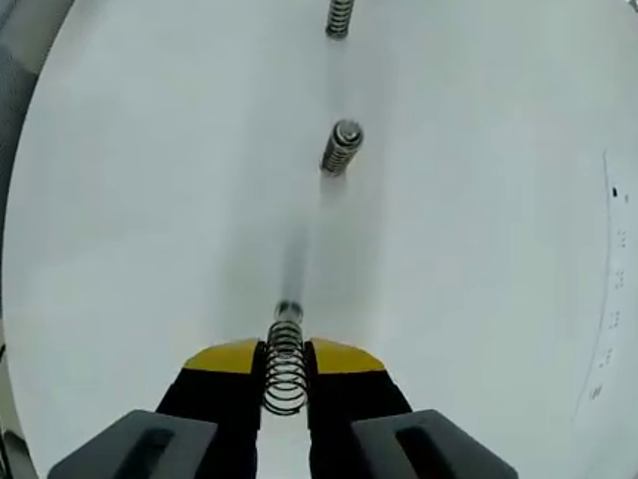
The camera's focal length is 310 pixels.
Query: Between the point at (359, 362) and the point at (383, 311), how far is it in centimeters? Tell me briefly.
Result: Somewhere around 10.1 centimetres.
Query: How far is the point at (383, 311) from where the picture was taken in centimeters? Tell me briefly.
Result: Approximately 19.3 centimetres.
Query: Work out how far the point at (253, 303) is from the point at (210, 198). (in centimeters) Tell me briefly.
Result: Around 7.0 centimetres, point to point.
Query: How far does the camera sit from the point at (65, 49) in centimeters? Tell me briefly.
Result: The depth is 17.3 centimetres.
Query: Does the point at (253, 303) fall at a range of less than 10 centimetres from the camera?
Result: no
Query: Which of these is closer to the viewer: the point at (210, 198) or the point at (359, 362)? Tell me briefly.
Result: The point at (359, 362), by the look of it.
